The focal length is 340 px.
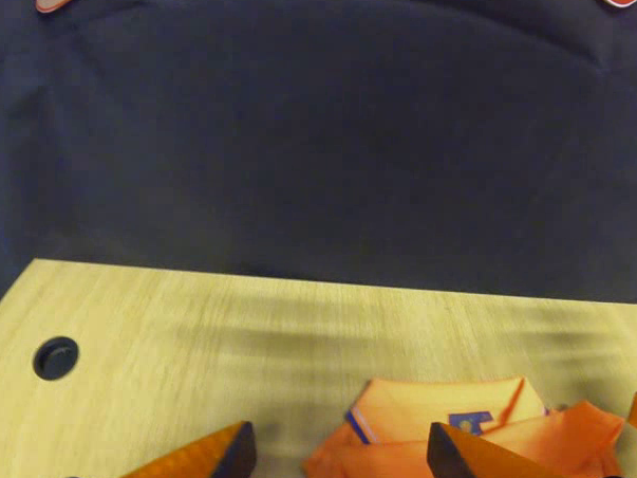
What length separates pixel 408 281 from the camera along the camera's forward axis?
1.158 ft

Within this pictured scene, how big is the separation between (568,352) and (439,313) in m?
0.169

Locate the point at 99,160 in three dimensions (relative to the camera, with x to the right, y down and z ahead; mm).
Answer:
(-222, -100, 285)

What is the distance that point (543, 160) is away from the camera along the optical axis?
0.239 metres

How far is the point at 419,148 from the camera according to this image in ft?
0.831

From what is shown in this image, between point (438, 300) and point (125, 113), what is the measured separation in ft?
1.285

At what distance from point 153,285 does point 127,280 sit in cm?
4.2

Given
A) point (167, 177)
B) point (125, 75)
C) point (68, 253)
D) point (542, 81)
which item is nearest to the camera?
point (542, 81)

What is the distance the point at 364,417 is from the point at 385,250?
0.177 metres

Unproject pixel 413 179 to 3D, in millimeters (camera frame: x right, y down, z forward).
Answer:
(78, -59, 272)

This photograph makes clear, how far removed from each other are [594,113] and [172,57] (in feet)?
1.146

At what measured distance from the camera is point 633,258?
292 millimetres

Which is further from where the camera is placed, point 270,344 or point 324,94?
point 270,344

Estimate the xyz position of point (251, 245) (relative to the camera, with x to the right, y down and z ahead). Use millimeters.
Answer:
(-68, 7, 339)

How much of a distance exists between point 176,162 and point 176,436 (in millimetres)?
263

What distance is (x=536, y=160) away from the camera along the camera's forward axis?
240 millimetres

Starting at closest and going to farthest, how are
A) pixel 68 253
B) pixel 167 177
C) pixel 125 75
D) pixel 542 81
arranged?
pixel 542 81
pixel 125 75
pixel 167 177
pixel 68 253

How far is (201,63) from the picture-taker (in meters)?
0.224

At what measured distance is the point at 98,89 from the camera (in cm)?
23.6

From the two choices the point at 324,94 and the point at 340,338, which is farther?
the point at 340,338

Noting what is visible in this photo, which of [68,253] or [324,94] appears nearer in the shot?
[324,94]

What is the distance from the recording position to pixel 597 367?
26.0 cm

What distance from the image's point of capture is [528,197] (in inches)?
10.44
